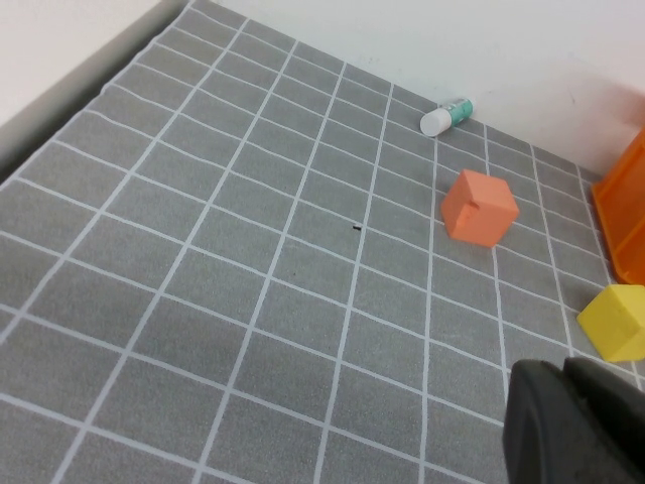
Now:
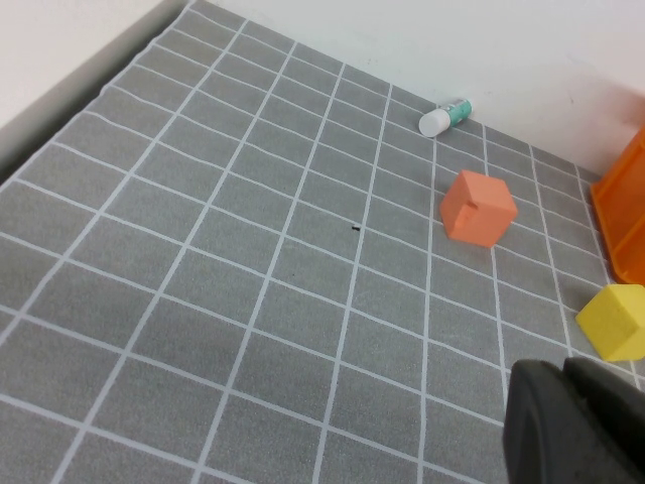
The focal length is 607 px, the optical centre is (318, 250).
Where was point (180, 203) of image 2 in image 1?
[181, 202]
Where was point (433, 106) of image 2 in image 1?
[435, 105]
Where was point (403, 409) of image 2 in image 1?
[404, 410]
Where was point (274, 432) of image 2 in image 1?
[275, 432]
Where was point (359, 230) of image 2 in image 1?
[360, 229]
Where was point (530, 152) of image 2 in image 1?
[531, 152]
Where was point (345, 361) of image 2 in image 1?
[346, 361]
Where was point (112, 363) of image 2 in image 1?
[113, 362]
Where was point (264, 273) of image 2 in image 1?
[265, 273]
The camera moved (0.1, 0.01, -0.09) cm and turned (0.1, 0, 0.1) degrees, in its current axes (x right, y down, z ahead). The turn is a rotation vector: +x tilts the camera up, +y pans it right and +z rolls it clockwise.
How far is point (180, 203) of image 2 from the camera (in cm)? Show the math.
Same point in image 1: (181, 202)
Lens distortion: small
Corrected for the turn = (181, 202) rotated by (-0.1, 0, -0.1) degrees = (181, 203)
Disparity in x = 181 - 180 = 1 px, too small to triangulate
Depth by eye ≈ 35.9 cm
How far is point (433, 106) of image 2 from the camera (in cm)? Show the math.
Same point in image 1: (435, 105)
Lens distortion: small
Corrected for the turn = (435, 105) rotated by (-0.1, 0, -0.1) degrees = (435, 106)
Disparity in x = 435 - 433 = 2 px, too small to triangulate
Depth by eye ≈ 57.9 cm
